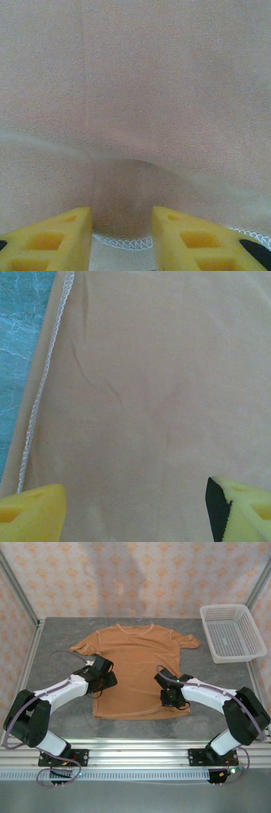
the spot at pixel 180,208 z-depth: 11.5 centimetres
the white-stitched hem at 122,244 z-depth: 11.5 centimetres
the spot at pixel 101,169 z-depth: 10.8 centimetres
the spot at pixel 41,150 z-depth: 10.5 centimetres
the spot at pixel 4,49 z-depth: 9.3 centimetres
